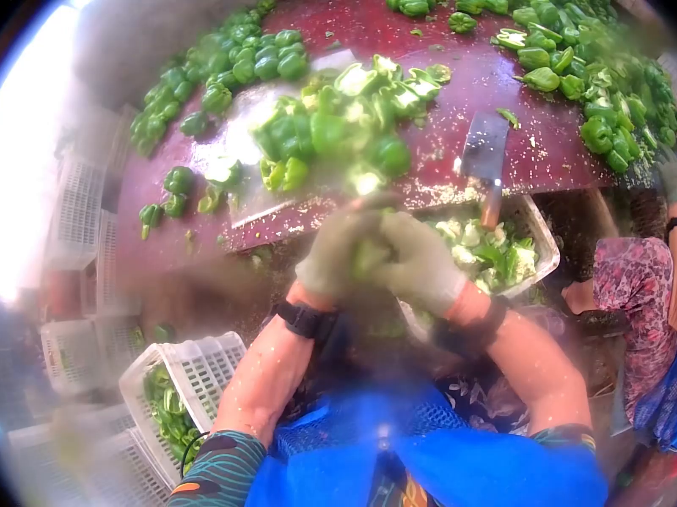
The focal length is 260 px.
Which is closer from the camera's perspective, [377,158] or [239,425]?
[239,425]

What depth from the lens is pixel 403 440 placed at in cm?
18.4

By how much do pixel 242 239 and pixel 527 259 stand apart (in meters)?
0.600

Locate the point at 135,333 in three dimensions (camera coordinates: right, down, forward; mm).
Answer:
(-1029, 373, 970)

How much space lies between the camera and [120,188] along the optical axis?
80.4cm

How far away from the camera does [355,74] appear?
0.471m

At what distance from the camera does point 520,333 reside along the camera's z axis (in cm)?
20.9

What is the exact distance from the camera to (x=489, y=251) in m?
0.447

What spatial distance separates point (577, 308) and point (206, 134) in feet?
3.899

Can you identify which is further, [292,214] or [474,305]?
[292,214]

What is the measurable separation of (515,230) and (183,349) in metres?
0.799

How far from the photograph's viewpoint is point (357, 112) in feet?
1.577

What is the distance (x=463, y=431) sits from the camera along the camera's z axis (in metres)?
0.181

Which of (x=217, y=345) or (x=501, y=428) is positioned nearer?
(x=501, y=428)

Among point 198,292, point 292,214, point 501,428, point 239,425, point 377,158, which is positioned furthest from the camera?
point 198,292

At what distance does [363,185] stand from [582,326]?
81.6cm

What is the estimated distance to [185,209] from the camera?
64.4 centimetres

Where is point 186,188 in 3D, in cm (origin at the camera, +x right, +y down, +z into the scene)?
(-42.1, -18.6, 61.6)

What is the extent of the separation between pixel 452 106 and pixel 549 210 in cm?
46.5

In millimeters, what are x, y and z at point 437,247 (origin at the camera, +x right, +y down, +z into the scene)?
(97, -7, 244)

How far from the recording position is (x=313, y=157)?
1.664ft

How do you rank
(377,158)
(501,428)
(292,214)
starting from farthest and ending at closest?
1. (292,214)
2. (377,158)
3. (501,428)

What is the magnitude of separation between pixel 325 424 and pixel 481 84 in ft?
2.327
